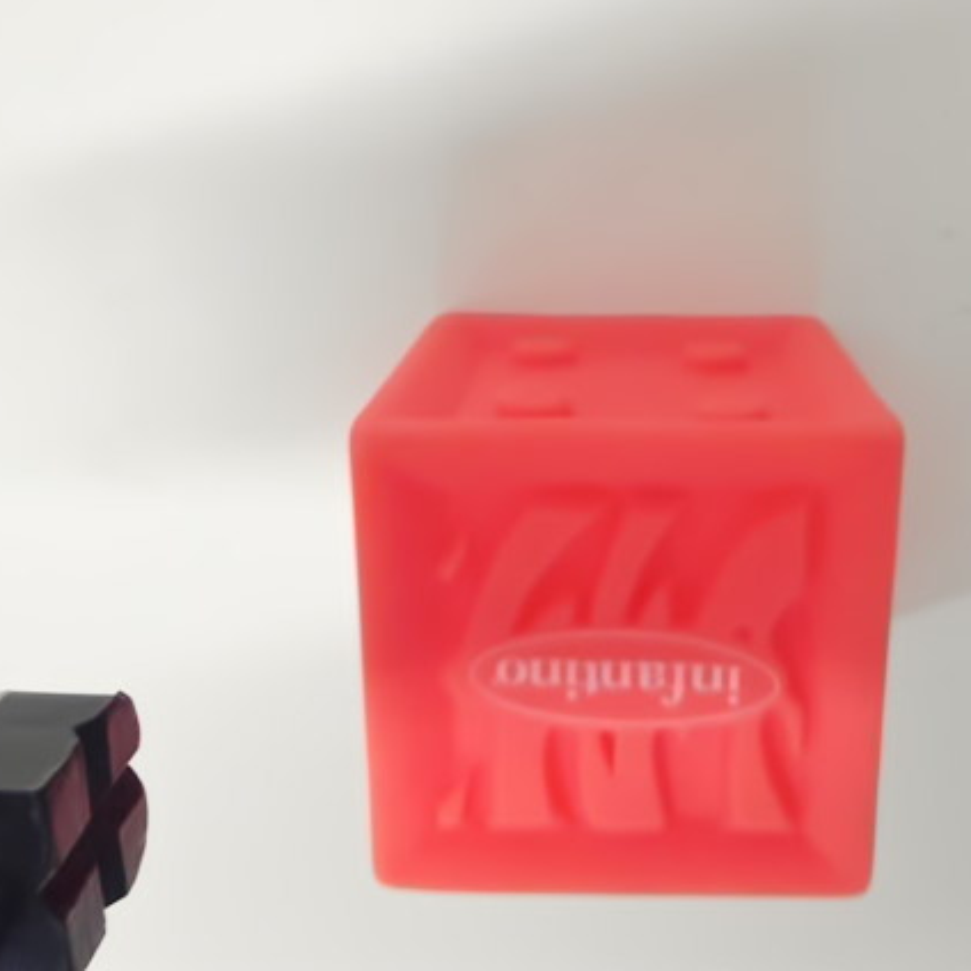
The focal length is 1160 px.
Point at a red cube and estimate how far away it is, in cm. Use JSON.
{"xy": [630, 518], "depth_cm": 11.6}
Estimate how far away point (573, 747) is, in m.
0.122
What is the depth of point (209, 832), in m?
0.187
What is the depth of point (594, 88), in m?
0.153
